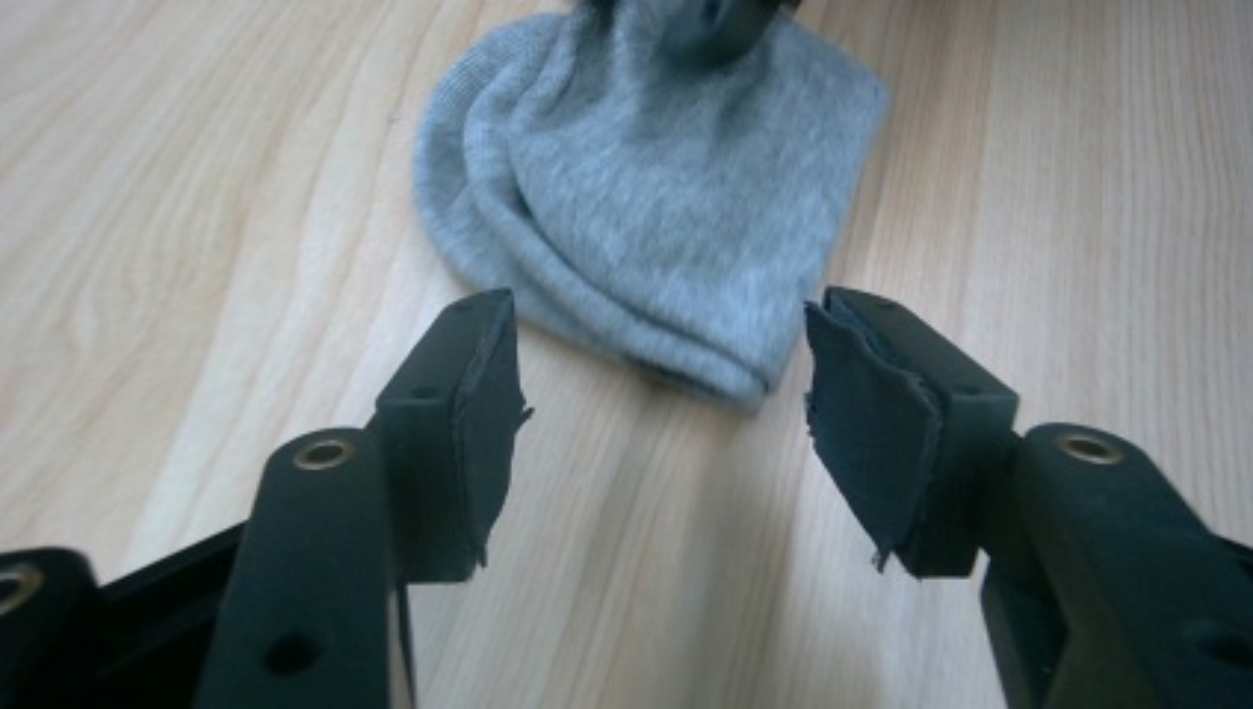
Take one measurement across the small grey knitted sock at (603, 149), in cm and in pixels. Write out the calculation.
Actual size ~ 10.1 cm
Opposite edges: (441, 85), (831, 240)
Apparent size = sqrt((831 - 441)**2 + (240 - 85)**2) = 420 px
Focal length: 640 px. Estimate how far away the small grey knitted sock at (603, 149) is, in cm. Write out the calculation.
Depth = focal length * actual size / apparent size = 640 * 10.1 / 420 = 15.4 cm
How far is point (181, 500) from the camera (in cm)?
13.3
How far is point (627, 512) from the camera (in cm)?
12.6
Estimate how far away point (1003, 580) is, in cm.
6.9
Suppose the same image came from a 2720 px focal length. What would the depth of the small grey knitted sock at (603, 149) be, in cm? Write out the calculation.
Depth = focal length * actual size / apparent size = 2720 * 10.1 / 420 = 65.4 cm
